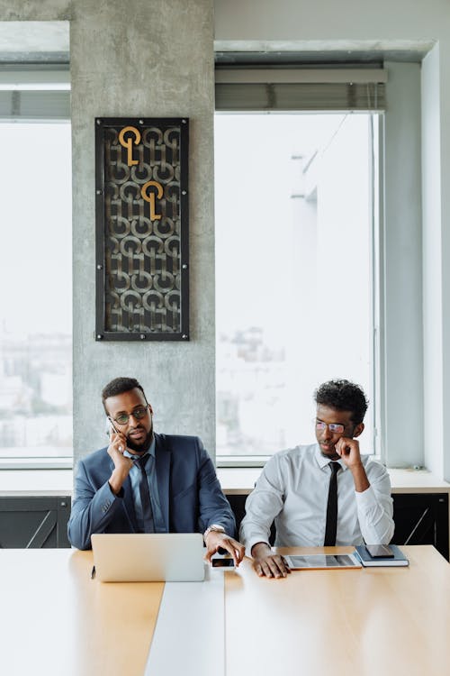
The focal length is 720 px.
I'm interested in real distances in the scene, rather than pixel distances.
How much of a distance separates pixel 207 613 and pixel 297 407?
3278 mm

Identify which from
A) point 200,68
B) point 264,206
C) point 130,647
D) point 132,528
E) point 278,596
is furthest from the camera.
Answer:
point 264,206

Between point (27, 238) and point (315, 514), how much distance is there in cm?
245

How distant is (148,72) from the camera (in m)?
3.55

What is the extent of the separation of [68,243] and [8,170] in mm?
574

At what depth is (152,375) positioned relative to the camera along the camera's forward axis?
3.60 meters

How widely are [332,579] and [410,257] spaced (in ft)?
7.44

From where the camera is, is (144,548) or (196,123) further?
(196,123)

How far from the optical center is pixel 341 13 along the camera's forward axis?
3.76 m

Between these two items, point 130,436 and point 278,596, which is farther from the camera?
point 130,436

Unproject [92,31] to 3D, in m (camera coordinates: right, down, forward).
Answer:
(-0.65, -1.50, 3.55)

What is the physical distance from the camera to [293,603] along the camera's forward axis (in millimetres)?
2154

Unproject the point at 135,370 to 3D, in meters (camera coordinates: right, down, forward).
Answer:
(-0.45, 0.16, 3.60)

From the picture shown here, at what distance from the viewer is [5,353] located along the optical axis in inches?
170

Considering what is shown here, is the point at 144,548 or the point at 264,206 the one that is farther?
the point at 264,206

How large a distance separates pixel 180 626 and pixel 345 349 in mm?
3172

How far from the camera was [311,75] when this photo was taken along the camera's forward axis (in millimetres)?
4031

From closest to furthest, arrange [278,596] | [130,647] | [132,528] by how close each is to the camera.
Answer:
[130,647] < [278,596] < [132,528]

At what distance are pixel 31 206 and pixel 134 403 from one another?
192 cm

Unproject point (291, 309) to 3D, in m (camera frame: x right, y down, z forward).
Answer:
(0.50, -0.21, 5.45)

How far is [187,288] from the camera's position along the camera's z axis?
356 cm

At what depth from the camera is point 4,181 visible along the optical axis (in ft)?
14.3

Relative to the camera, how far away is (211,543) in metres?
2.59
